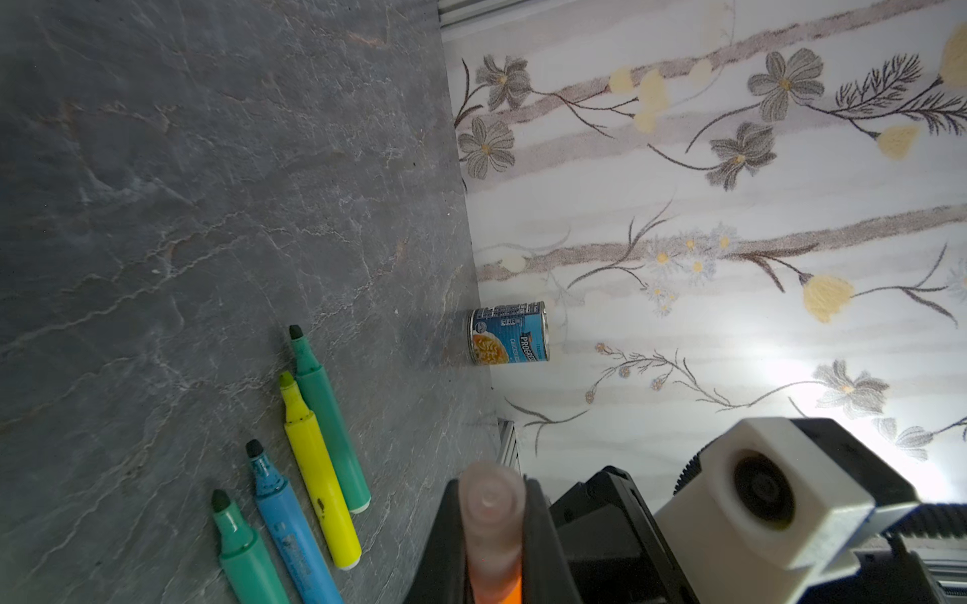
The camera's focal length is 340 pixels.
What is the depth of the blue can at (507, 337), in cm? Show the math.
Real span: about 7.9 cm
Opposite edges: (505, 306), (510, 363)
Span in pixels = sqrt((510 - 505)^2 + (363 - 306)^2) = 57 px
Depth = focal length * real span / span in pixels = 340 * 7.9 / 57 = 47.1 cm
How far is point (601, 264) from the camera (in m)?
0.622
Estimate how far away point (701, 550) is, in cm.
13.5
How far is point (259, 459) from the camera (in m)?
0.156
